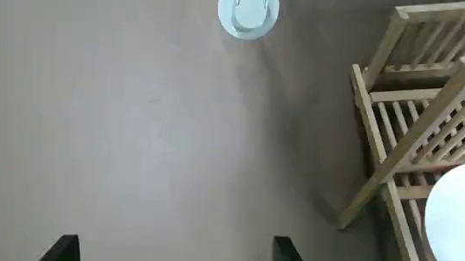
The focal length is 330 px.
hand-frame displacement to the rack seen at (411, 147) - 24.9 centimeters to the right; 0.9 centimeters up; 22.1 centimeters forward.
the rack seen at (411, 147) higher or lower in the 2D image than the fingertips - Higher.
